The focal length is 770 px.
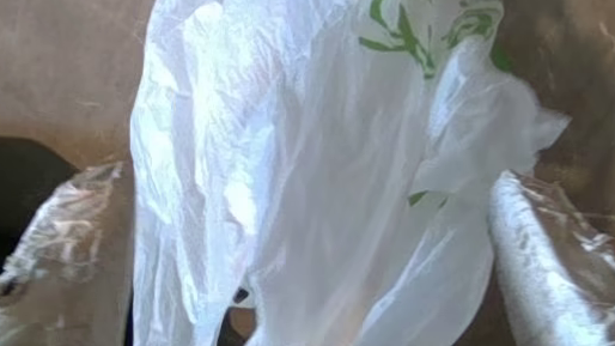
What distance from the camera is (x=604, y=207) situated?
1.830 feet

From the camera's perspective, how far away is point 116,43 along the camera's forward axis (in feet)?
1.673

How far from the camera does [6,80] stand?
523 mm

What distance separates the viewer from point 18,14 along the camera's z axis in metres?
0.504

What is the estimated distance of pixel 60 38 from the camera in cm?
50.9

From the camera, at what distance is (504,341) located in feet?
1.949

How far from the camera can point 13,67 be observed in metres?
0.519
